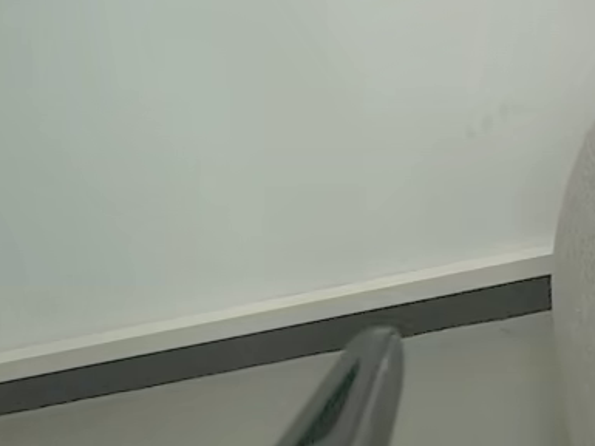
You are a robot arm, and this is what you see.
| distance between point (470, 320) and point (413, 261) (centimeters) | 8.1 |
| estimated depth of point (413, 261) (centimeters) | 67.7 |
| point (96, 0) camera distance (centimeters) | 59.8 |
